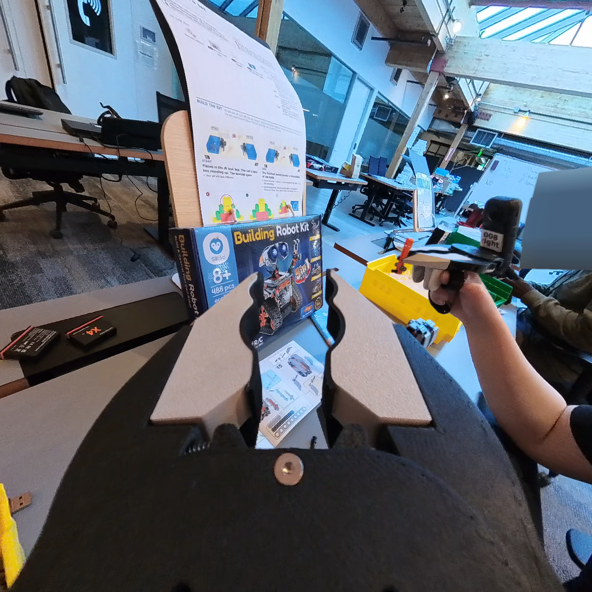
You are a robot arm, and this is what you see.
Where along the depth axis is pixel [556, 516], counting from the camera?
roughly 113.8 cm
Work out how far the paper instruction booklet @ [288, 381] is from the camera's viewpoint.
roughly 44.1 cm
Camera-to-pixel [110, 23] range?
roughly 293.3 cm
Is pixel [461, 535] farther from the camera than pixel [97, 421]? Reply YES or NO.
NO
What's the range from the camera to pixel [216, 227]?
roughly 34.5 cm
what is distance of pixel [144, 248] to the camera
roughly 195.2 cm
